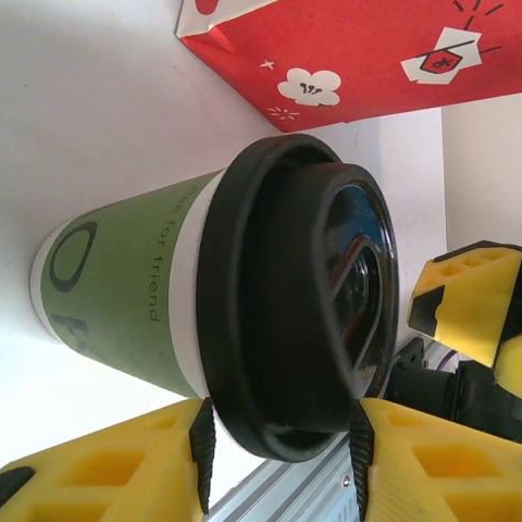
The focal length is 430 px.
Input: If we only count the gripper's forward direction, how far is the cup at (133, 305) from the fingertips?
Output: about 24 mm
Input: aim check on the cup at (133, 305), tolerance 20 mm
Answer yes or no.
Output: no
